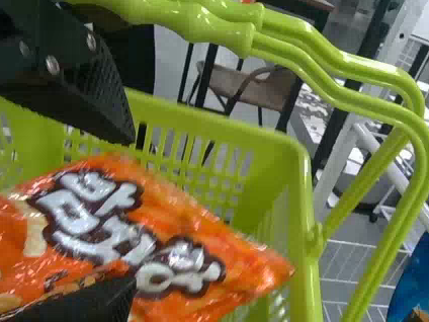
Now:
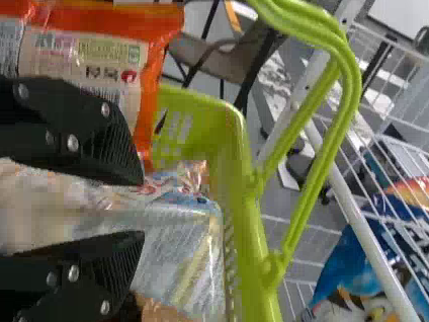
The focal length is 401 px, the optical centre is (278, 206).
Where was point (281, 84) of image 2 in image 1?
[317, 105]
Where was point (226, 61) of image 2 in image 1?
[262, 89]
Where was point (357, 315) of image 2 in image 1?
out of view
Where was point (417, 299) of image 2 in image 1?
out of view
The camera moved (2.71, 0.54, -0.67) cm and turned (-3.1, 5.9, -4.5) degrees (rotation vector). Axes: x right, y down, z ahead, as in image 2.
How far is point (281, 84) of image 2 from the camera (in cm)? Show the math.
Same point in image 1: (317, 105)
Lens distortion: small
With the camera's turn undone = (317, 105) rotated by (3.1, -5.9, 4.5) degrees = (285, 84)
Shift in x = 285 - 281 = 4 px, too small to triangulate
Depth ≈ 340.6 cm
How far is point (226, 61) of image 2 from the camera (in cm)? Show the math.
Same point in image 1: (262, 89)
Lens distortion: small
With the camera's turn undone = (262, 89) rotated by (3.1, -5.9, 4.5) degrees = (230, 61)
Shift in x = 230 - 226 = 4 px, too small to triangulate
Depth ≈ 188.7 cm
